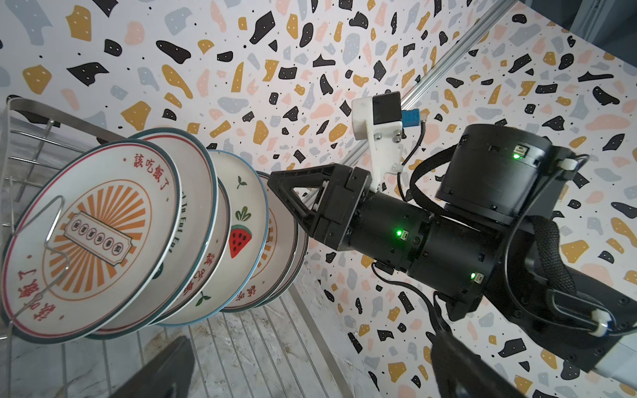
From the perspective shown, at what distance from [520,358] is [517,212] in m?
0.61

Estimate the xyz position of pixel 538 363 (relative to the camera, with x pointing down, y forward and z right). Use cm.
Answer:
(34.9, 54.9, 50.0)

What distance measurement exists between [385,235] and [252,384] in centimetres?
30.3

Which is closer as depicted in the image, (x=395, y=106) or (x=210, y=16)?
(x=395, y=106)

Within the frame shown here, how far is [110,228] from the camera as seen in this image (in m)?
0.23

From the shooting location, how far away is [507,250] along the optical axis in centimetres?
17.8

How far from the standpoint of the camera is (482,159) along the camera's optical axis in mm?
179

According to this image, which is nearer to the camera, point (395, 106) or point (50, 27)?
point (395, 106)

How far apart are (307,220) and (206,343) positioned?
0.25 metres

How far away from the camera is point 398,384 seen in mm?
646

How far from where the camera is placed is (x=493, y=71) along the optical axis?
0.75 meters

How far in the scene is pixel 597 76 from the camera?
0.66 m

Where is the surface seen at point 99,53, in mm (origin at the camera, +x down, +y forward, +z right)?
(-205, 371, -332)

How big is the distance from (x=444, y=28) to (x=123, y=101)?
0.81 metres

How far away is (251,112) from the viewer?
22.40 inches

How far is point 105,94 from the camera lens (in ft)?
1.33

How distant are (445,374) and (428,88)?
886 millimetres

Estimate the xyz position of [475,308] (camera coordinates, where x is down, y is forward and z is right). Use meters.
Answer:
(0.082, 0.196, 0.126)

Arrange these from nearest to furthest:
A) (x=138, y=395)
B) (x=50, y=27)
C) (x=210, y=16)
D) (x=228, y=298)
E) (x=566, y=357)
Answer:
(x=138, y=395) < (x=566, y=357) < (x=228, y=298) < (x=50, y=27) < (x=210, y=16)

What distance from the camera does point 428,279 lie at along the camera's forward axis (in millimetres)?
198

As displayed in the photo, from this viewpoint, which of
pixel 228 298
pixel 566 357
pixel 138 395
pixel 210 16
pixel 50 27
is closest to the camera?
pixel 138 395

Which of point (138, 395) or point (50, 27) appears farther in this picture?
point (50, 27)

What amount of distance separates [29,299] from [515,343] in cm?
84.6
